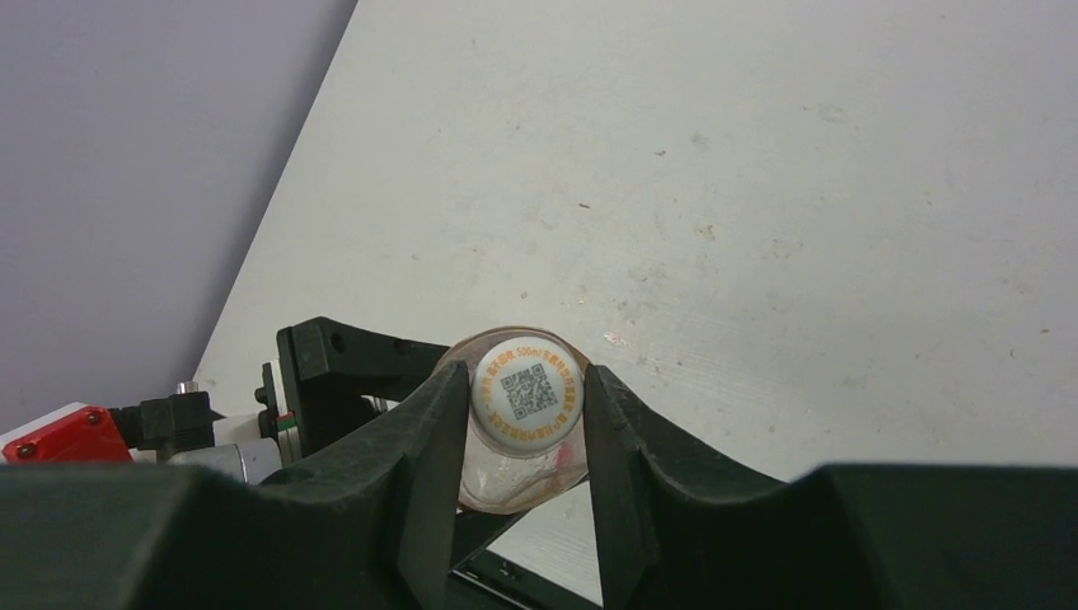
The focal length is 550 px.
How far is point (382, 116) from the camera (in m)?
0.669
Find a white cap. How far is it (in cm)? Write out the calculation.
Position in the image: (529, 378)
Edge pixels: (527, 337), (527, 453)
Size in the image = 453 − 337 = 116 px
Actual size ≈ 3.0 cm
Distance from the camera = focal length × actual size / size in the image = 550 × 3.0 / 116 = 14.2 cm
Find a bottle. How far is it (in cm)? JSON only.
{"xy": [506, 445], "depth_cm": 14.1}
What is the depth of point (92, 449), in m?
0.125
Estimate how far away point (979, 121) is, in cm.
47.7
